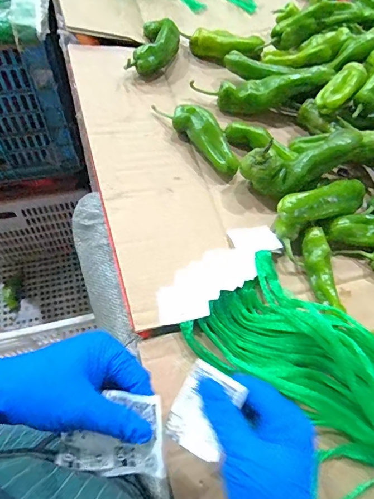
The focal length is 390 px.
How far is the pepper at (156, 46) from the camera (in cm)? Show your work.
Edge pixels: (169, 18), (141, 76)
True span ≈ 10.5 cm
Apparent span = √((169 - 141)² + (76 - 18)²) = 64 px
Depth = focal length × true span / apparent span = 390 × 10.5 / 64 = 64.0 cm
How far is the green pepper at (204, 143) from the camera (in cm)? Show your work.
Edge pixels: (152, 105), (229, 180)
True span ≈ 15.4 cm
Apparent span = √((229 - 152)² + (180 - 105)²) = 107 px
Depth = focal length × true span / apparent span = 390 × 15.4 / 107 = 56.1 cm
